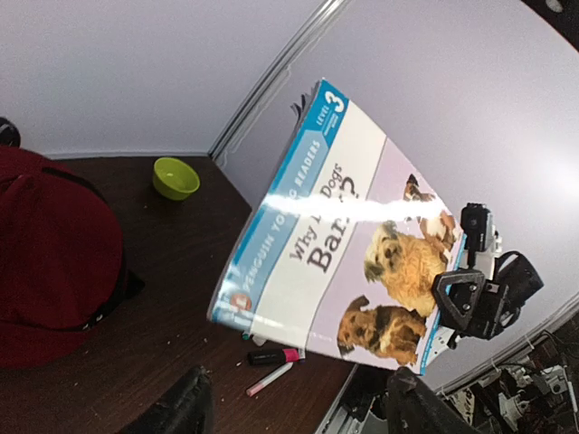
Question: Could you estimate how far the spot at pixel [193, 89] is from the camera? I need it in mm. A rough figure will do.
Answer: 669 millimetres.

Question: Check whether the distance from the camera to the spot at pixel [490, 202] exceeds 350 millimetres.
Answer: Yes.

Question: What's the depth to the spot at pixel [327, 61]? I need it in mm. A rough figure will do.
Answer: 751 millimetres.

